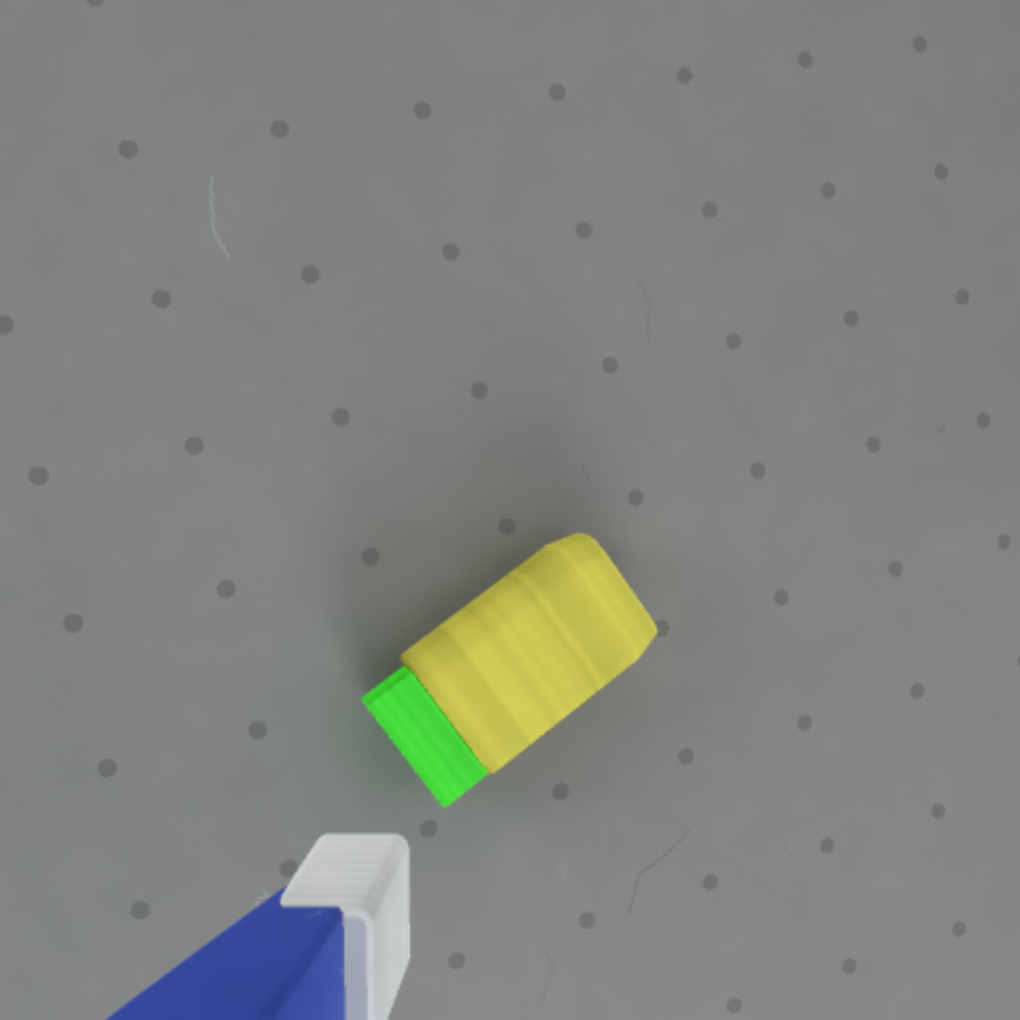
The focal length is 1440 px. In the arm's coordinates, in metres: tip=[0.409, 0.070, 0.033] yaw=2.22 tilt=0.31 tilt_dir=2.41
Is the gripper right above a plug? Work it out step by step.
Plug: at (511, 666)
Going straight down, the gripper lands at: (470, 695)
Offset right in the image ≈ 0.008 m
Offset up in the image ≈ 0.005 m
Image right, in the arm's axes = (cos(yaw), sin(yaw)) = (cos(2.22), sin(2.22)) = (-0.605, 0.797)
Image up, in the arm's axes = (-sin(yaw), cos(yaw)) = (-0.797, -0.605)
Move = offset right * image right + offset up * image up = 0.008 * (-0.605, 0.797) + 0.005 * (-0.797, -0.605) = (-0.009, 0.003) m
Target = tip + move = (0.409, 0.070) + (-0.009, 0.003) = (0.400, 0.073) m
Length of the move = sqrt((-0.009)^2 + 0.003^2) = 0.009 m
Lined up (within 0.02 m)? 0.009 < 0.02, so yes
